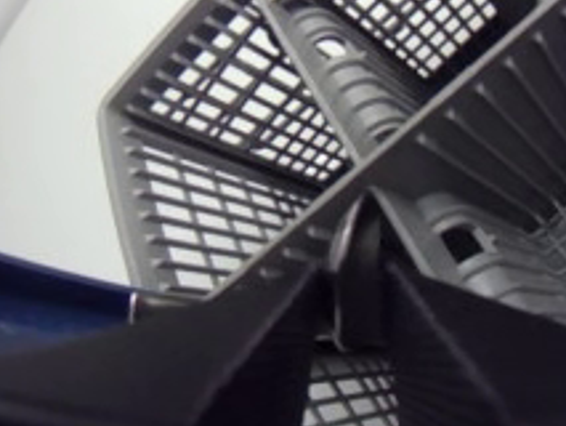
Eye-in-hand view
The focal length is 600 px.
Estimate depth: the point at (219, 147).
0.194 m
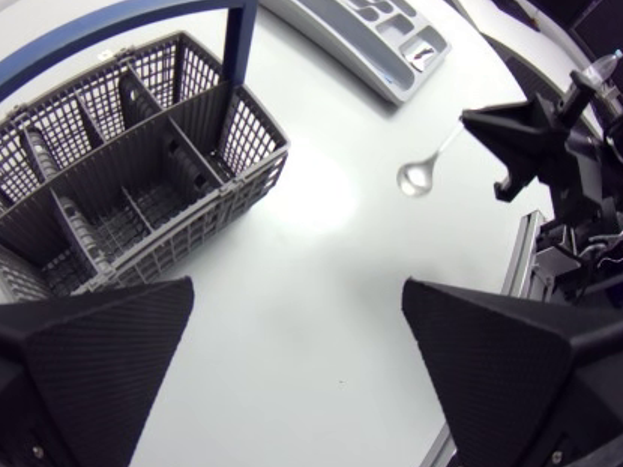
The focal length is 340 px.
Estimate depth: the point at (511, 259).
0.462 m
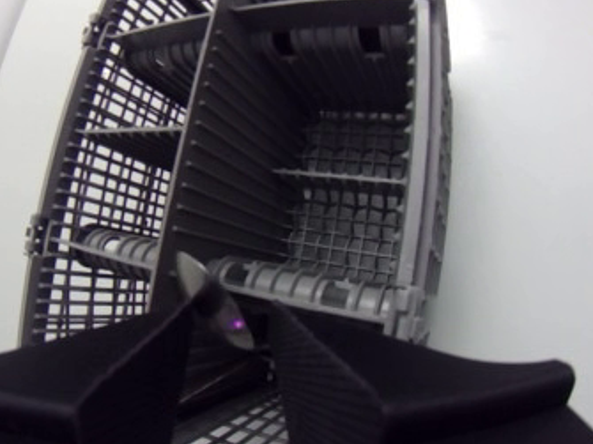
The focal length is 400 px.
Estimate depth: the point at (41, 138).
0.344 m
